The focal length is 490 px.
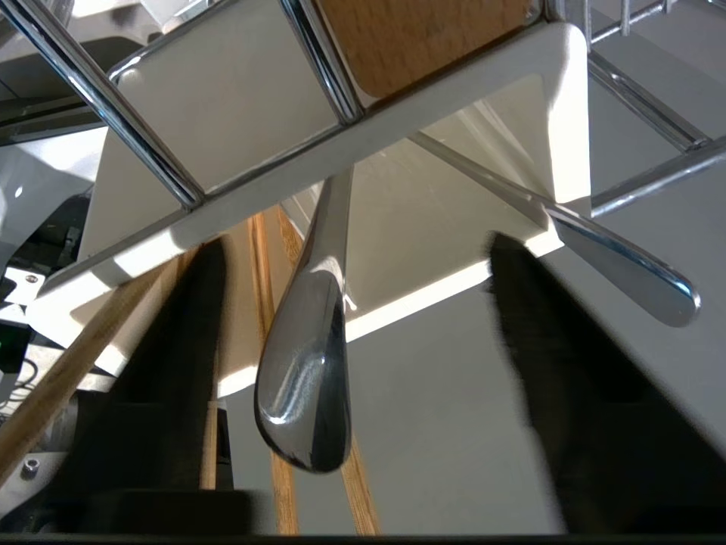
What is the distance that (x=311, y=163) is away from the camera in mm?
121

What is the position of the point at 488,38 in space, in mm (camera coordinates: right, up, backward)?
(28, 52, -112)

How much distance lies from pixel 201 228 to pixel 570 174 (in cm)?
10.3

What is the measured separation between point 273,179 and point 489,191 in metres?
0.084

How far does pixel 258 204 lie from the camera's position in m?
0.125

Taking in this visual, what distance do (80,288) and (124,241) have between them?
0.062 ft

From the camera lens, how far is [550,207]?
15.3 cm

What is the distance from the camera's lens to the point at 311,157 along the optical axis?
12.1cm

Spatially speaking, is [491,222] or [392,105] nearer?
[392,105]

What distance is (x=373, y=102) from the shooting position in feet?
0.391

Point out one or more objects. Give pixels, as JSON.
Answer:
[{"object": "white utensil cup", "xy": [224, 98]}, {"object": "silver utensil handle", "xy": [304, 378]}]

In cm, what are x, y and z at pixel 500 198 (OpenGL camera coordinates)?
(4.6, 2.5, -17.1)

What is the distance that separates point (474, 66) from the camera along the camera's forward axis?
0.113 m

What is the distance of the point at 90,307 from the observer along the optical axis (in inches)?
5.36

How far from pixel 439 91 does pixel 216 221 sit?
0.063 meters

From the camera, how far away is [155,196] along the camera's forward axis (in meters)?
0.153
